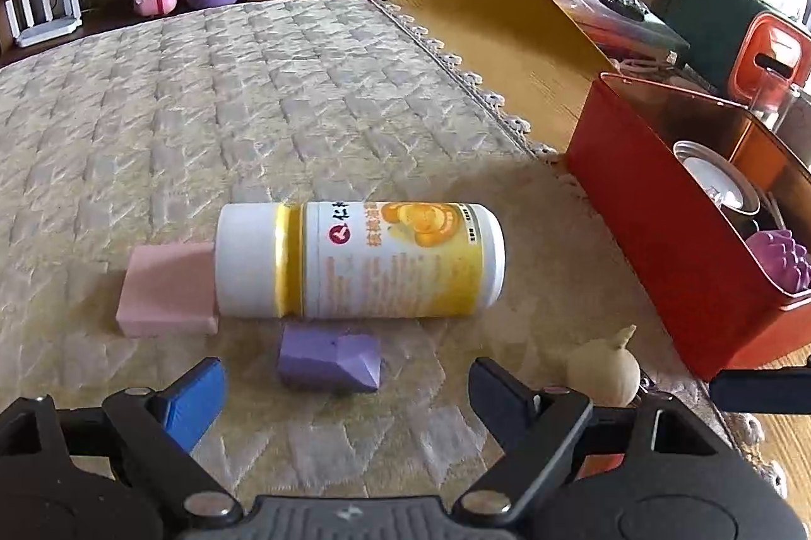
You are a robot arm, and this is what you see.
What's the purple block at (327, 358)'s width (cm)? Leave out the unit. 2.4
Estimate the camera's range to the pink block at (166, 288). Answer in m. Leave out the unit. 0.186
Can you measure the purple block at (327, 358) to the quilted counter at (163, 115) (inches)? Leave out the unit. 8.7
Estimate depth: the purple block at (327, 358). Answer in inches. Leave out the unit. 6.4
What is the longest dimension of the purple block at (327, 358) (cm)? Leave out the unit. 3.7
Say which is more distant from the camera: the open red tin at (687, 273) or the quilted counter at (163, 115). quilted counter
